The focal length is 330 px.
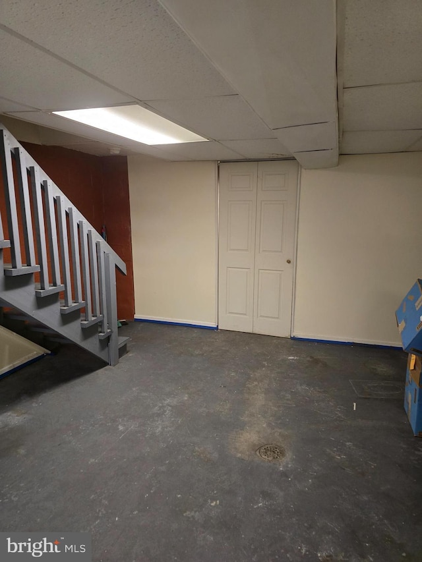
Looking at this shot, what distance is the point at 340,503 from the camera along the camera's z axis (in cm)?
184

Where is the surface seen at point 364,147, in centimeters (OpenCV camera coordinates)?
(154, -134, 329)

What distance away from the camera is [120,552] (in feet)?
5.17

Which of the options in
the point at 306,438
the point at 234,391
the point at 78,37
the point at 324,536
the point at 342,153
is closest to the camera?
the point at 78,37

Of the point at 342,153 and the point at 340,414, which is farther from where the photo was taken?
the point at 342,153

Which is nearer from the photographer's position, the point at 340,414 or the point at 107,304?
the point at 340,414

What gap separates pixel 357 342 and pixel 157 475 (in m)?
2.97

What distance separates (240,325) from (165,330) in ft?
3.47

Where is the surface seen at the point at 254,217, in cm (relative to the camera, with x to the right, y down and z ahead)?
(56, -82, 419)

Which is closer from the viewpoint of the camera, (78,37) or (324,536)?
(78,37)

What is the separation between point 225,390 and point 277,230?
210cm

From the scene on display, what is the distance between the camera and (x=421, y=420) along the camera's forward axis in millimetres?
2379

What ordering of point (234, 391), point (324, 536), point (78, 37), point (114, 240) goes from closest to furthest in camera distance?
point (78, 37), point (324, 536), point (234, 391), point (114, 240)

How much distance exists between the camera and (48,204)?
8.34 ft

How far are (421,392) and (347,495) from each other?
940 mm

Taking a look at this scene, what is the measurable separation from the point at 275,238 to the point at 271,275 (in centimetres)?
48

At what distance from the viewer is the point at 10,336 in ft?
11.0

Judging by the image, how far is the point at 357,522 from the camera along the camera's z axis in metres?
1.73

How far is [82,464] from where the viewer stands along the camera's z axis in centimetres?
213

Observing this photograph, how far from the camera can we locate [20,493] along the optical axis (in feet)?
6.23

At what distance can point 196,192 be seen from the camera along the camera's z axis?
4355 mm

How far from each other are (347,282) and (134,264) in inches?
116

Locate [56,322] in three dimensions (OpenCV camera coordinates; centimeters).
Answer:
(-132, 35, 278)
